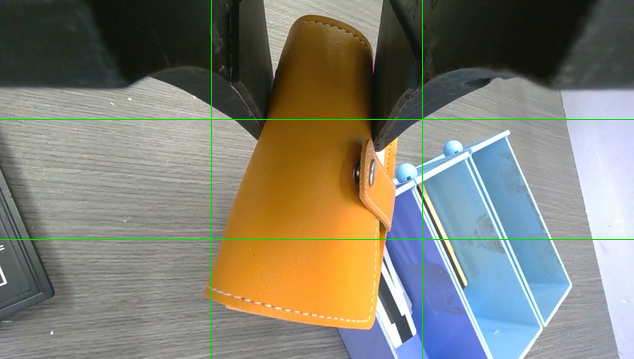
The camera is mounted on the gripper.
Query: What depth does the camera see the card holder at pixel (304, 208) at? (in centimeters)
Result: 9.9cm
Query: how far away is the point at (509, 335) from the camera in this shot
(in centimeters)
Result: 28.2cm
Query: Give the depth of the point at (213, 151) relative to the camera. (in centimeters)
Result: 24.9cm
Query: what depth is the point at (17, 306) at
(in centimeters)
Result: 16.2cm
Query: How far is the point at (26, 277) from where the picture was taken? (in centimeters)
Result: 16.6cm
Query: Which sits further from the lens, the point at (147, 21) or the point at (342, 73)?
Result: The point at (342, 73)
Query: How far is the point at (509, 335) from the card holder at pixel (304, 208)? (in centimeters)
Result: 28.3cm
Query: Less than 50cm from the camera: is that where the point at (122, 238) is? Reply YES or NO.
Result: YES
